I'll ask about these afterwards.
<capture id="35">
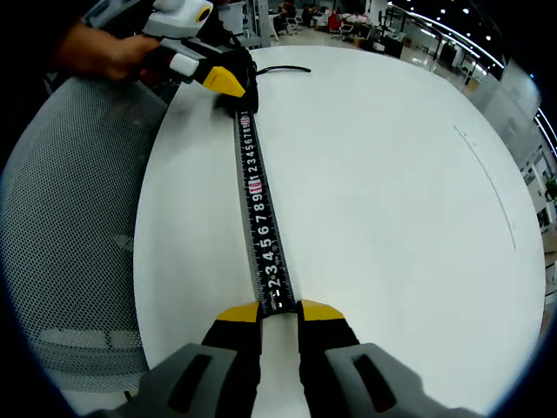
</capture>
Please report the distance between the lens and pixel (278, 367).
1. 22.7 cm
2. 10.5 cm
2. 10.5 cm
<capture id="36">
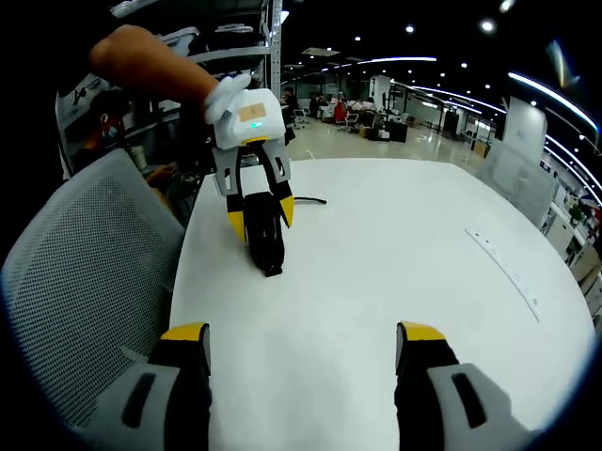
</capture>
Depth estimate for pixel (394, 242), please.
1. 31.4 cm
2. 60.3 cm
1. 31.4 cm
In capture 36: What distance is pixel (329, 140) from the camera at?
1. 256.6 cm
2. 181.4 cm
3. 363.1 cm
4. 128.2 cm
3. 363.1 cm
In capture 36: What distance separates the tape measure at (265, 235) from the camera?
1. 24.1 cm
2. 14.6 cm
1. 24.1 cm
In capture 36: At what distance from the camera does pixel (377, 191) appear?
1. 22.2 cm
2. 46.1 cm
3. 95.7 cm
2. 46.1 cm
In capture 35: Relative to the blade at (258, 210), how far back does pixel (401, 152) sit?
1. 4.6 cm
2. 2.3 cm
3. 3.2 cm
1. 4.6 cm
